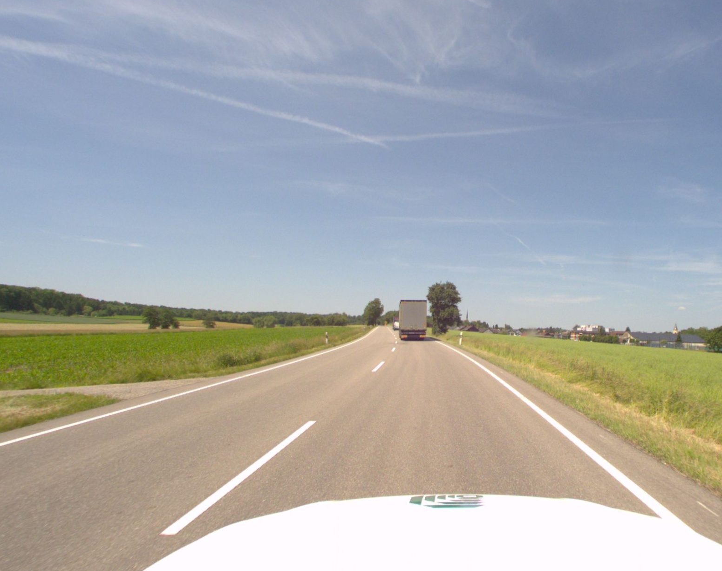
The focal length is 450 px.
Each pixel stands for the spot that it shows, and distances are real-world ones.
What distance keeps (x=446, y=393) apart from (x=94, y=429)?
6375 millimetres

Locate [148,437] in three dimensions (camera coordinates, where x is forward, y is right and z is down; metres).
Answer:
(6.95, -2.96, 2.17)

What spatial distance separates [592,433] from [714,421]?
9.88 ft

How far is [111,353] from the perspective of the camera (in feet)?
118

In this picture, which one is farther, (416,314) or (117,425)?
(416,314)

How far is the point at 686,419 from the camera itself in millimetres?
7197

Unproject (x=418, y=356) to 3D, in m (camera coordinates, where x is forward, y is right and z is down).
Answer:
(22.39, 3.03, 3.52)

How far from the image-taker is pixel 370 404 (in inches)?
350

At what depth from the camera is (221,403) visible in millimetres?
9636

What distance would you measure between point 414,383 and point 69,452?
742 centimetres

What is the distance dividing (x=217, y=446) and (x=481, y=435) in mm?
3524

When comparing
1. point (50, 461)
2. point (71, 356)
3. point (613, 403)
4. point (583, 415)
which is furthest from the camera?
point (71, 356)

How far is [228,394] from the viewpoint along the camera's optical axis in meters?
11.1

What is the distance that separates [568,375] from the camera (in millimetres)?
14107

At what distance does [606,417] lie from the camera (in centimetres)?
665

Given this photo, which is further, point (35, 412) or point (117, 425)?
point (35, 412)

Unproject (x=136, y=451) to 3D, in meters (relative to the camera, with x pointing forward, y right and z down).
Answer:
(6.17, -2.77, 2.10)

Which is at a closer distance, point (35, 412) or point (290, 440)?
point (290, 440)

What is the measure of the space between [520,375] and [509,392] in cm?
316

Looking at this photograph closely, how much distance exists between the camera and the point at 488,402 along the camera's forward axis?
331 inches

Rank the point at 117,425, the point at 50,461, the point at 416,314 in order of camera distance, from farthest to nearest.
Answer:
the point at 416,314 → the point at 117,425 → the point at 50,461

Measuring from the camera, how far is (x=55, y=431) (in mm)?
7693

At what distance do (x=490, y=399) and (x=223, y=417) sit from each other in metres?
5.03
